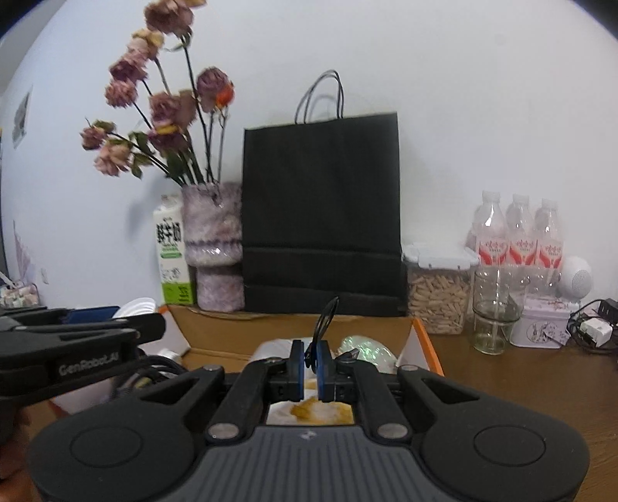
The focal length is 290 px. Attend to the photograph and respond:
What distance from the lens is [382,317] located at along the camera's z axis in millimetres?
315

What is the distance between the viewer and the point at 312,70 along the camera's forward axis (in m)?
0.445

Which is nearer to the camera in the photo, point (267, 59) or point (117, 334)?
point (117, 334)

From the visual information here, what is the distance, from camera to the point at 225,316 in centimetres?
35.2

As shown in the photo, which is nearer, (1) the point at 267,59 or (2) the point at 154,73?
(1) the point at 267,59

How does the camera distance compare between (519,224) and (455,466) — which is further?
(519,224)

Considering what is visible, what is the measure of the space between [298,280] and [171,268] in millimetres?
288

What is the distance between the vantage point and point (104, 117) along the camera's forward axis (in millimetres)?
628

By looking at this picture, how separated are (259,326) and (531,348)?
404mm

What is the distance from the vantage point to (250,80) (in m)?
0.482

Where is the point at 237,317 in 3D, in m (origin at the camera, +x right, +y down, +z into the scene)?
(-0.090, 0.048, 0.348)

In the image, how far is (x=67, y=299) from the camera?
95.7 cm

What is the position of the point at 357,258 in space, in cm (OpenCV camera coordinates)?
(7.0, -2.9, 41.2)

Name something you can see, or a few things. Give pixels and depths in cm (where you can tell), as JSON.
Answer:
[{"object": "glass", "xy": [493, 321]}, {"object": "tin", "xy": [541, 324], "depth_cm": 32.3}, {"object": "white speaker", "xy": [576, 278]}, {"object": "box", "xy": [270, 332]}]

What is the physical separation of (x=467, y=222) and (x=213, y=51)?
0.655 m

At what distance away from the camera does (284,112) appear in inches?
19.10

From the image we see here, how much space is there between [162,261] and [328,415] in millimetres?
497

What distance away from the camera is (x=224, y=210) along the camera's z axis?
1.534ft
